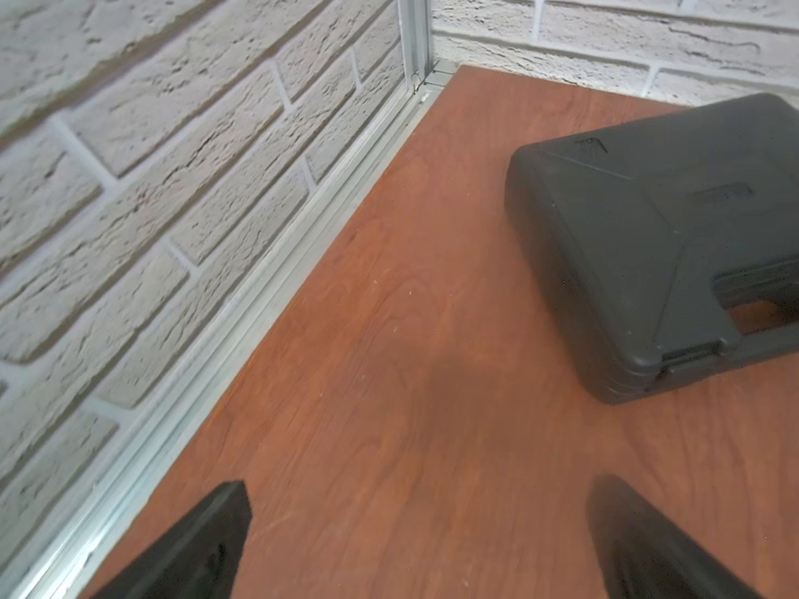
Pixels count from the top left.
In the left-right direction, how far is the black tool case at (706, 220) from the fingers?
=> right 18.9 cm
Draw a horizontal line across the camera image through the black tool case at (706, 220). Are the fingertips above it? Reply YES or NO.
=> NO
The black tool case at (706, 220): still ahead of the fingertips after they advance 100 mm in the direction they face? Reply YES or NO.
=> YES
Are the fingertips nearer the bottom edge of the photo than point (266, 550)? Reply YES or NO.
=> NO
